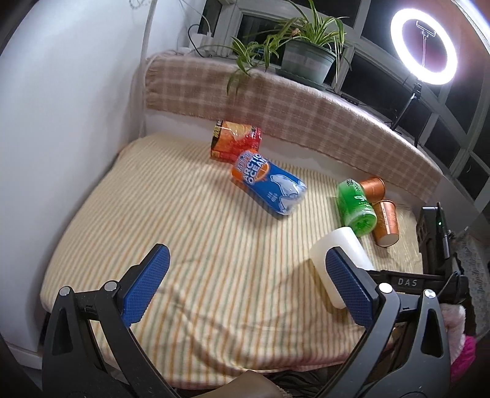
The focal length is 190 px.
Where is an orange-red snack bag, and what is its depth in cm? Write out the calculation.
Position in the image: (235, 140)
Edges: (212, 139), (258, 147)
Apparent span = sqrt((258 - 212)^2 + (147 - 139)^2) = 47 px
Actual span ≈ 9.5 cm
Distance from the camera = focal length * actual span / apparent span = 190 * 9.5 / 47 = 38.4 cm
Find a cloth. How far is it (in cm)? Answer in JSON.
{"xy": [199, 245], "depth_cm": 24.7}
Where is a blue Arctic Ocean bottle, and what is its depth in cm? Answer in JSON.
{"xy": [269, 186], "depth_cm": 30.5}
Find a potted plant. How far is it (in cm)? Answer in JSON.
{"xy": [306, 58], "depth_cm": 37.1}
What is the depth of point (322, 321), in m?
0.195
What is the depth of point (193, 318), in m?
0.171
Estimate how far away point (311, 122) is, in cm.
38.8
